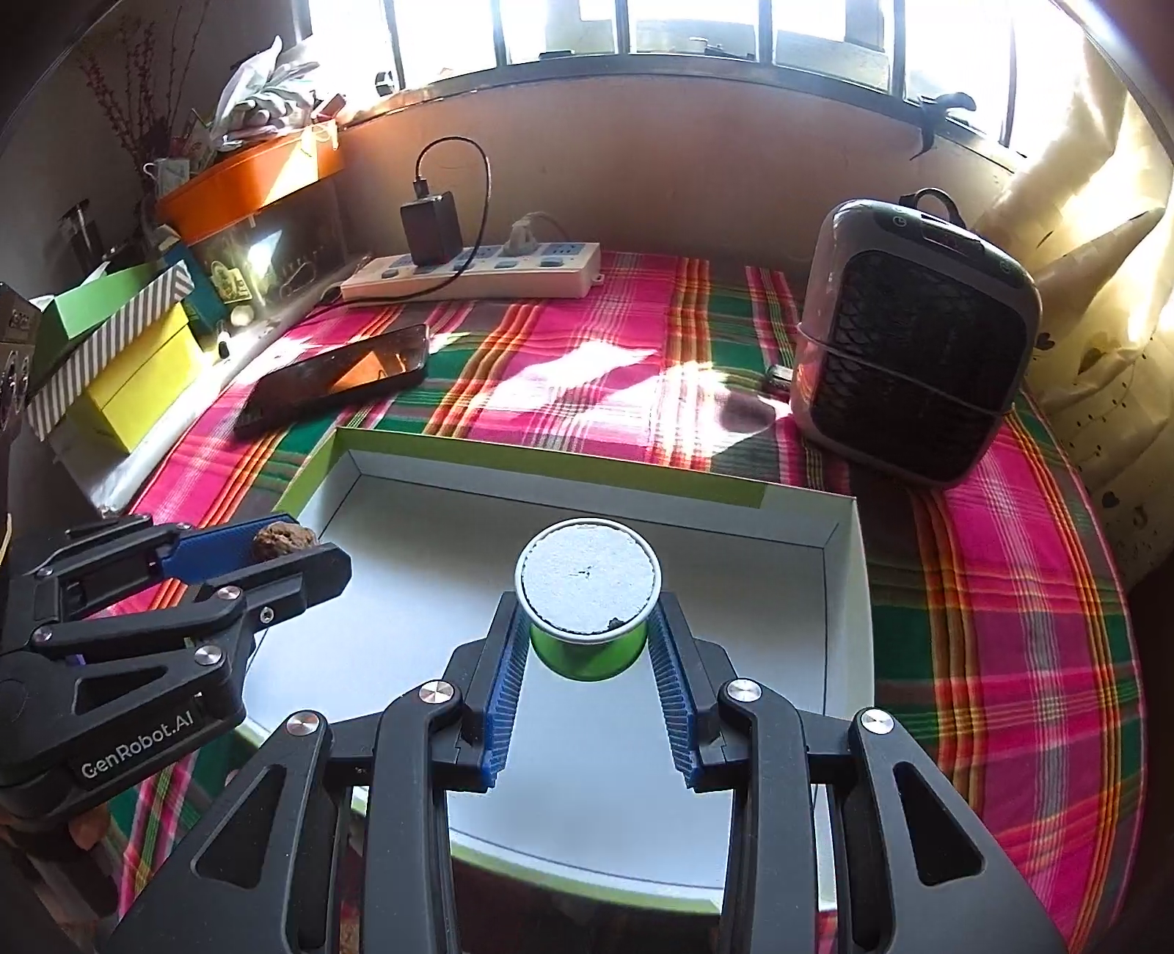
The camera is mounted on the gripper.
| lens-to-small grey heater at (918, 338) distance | 14.6 centimeters |
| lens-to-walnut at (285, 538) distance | 12.9 centimeters |
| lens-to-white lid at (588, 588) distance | 10.1 centimeters |
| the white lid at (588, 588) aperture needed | 3.3 centimeters |
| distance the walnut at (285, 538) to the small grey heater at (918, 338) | 25.8 centimeters |
